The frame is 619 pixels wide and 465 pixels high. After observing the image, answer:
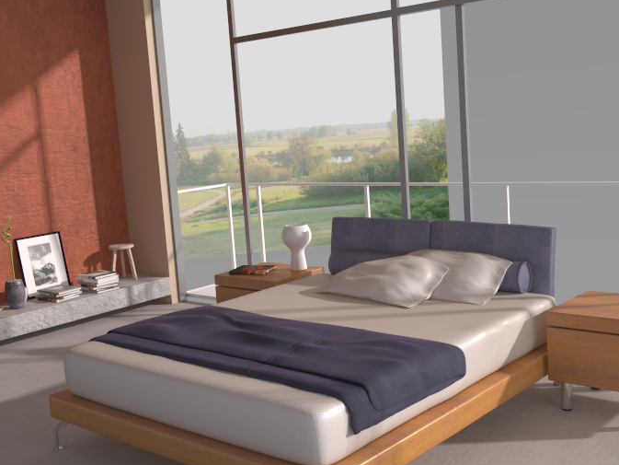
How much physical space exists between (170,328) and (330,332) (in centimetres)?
91

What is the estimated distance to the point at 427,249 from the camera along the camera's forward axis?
17.5 ft

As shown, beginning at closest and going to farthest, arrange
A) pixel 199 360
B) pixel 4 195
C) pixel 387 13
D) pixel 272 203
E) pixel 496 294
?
1. pixel 199 360
2. pixel 496 294
3. pixel 387 13
4. pixel 4 195
5. pixel 272 203

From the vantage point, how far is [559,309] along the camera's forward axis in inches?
177

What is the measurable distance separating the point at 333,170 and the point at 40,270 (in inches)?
723

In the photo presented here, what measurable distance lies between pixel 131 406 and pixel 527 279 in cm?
244

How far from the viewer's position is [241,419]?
136 inches

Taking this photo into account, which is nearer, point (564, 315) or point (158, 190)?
point (564, 315)

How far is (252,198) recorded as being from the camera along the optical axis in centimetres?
2493

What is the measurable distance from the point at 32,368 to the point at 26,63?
2.86m

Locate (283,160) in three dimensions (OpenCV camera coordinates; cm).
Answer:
(-79, -220, 2495)

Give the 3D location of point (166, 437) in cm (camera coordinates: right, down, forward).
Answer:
(-67, 95, 376)

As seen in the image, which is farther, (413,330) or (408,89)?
(408,89)

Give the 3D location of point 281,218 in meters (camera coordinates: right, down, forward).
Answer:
(-0.86, -0.43, 25.18)

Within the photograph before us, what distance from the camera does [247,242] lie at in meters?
7.27

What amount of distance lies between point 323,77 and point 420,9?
763 inches

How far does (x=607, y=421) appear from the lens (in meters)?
4.38

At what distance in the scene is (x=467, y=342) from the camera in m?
4.07

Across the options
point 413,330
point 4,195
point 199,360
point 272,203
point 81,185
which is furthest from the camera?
point 272,203

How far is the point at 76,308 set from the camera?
7.06 m

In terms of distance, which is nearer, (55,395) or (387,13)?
(55,395)

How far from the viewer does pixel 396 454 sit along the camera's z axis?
3499 millimetres

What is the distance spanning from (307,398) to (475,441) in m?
1.27
